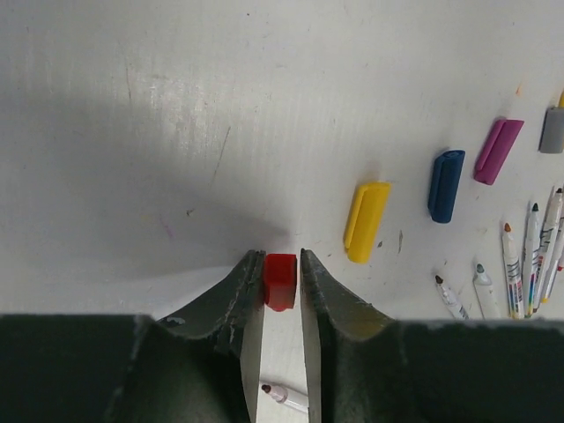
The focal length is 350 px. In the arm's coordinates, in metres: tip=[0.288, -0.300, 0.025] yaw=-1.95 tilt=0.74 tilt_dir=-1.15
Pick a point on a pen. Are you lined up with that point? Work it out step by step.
Pen: pixel (509, 250)
Where the gripper would land if lowered vertically: (274, 250)
Gap right in the image: about 0.204 m
Gap up in the image: about -0.051 m
Image right, in the arm's axes = (cos(yaw), sin(yaw)) = (cos(-1.95), sin(-1.95)) = (-0.370, -0.929)
Image up, in the arm's axes = (-sin(yaw), cos(yaw)) = (0.929, -0.370)
Move = gap right * image right + gap up * image up = 0.204 * (-0.370, -0.929) + (-0.051) * (0.929, -0.370) = (-0.123, -0.171) m
Goal = tip + move = (0.288, -0.300) + (-0.123, -0.171) = (0.165, -0.471) m
Length of the move = sqrt((-0.123)^2 + (-0.171)^2) = 0.211 m
Lined up (within 0.02 m)? 0.211 >= 0.02, so no
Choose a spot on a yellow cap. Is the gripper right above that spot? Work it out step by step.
Yellow cap: pixel (371, 197)
Where the gripper would land if lowered vertically: (274, 250)
Gap right in the image: about 0.050 m
Gap up in the image: about 0.019 m
Image right, in the arm's axes = (cos(yaw), sin(yaw)) = (cos(-1.95), sin(-1.95)) = (-0.370, -0.929)
Image up, in the arm's axes = (-sin(yaw), cos(yaw)) = (0.929, -0.370)
Move = gap right * image right + gap up * image up = 0.050 * (-0.370, -0.929) + 0.019 * (0.929, -0.370) = (-0.001, -0.053) m
Goal = tip + move = (0.288, -0.300) + (-0.001, -0.053) = (0.287, -0.353) m
Length of the move = sqrt((-0.001)^2 + (-0.053)^2) = 0.053 m
Lined up (within 0.02 m)? 0.053 >= 0.02, so no
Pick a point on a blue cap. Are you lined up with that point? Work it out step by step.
Blue cap: pixel (447, 169)
Where the gripper would land if lowered vertically: (274, 250)
Gap right in the image: about 0.104 m
Gap up in the image: about 0.026 m
Image right, in the arm's axes = (cos(yaw), sin(yaw)) = (cos(-1.95), sin(-1.95)) = (-0.370, -0.929)
Image up, in the arm's axes = (-sin(yaw), cos(yaw)) = (0.929, -0.370)
Move = gap right * image right + gap up * image up = 0.104 * (-0.370, -0.929) + 0.026 * (0.929, -0.370) = (-0.014, -0.106) m
Goal = tip + move = (0.288, -0.300) + (-0.014, -0.106) = (0.274, -0.406) m
Length of the move = sqrt((-0.014)^2 + (-0.106)^2) = 0.107 m
Lined up (within 0.02 m)? 0.107 >= 0.02, so no
